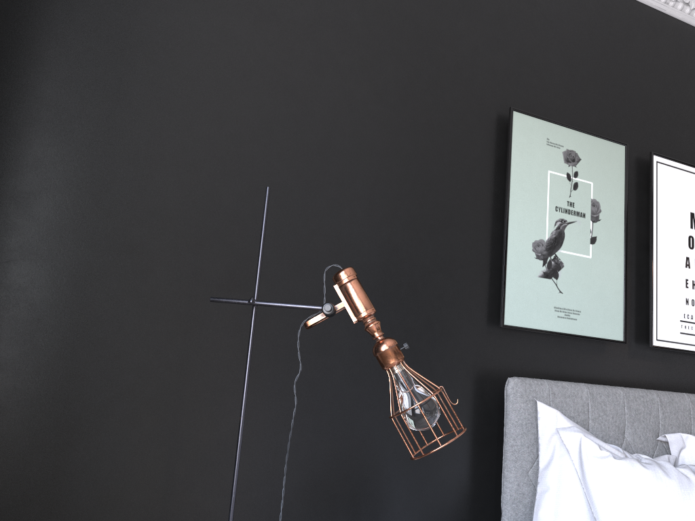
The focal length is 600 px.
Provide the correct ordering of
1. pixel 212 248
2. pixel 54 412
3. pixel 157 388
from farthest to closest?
pixel 212 248 > pixel 157 388 > pixel 54 412

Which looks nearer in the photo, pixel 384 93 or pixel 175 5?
pixel 175 5

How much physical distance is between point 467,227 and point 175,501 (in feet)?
5.55

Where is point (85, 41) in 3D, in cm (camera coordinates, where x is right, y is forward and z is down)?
(-95, 220, -85)

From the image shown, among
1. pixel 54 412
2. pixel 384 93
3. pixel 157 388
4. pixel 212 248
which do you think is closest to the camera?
pixel 54 412

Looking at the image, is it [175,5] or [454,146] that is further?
[454,146]

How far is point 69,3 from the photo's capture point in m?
2.19

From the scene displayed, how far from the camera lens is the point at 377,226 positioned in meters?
2.61

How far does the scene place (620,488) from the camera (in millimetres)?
2286

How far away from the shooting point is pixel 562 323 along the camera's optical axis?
291 centimetres

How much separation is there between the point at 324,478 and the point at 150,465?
67cm

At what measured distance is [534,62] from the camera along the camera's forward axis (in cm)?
310

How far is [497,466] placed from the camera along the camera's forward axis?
2.72 metres

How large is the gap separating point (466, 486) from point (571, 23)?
2.46 meters

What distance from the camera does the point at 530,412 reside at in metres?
2.63

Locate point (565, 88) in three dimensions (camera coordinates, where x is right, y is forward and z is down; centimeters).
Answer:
(115, 317, -97)

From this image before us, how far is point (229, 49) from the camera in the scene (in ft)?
7.95

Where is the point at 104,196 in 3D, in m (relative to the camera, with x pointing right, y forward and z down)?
(-0.87, 2.16, -0.27)

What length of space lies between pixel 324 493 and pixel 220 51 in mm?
1805

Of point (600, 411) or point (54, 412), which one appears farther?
point (600, 411)

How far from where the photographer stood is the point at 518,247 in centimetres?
286

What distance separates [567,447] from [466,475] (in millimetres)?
454

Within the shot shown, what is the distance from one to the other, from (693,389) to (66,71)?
3421mm
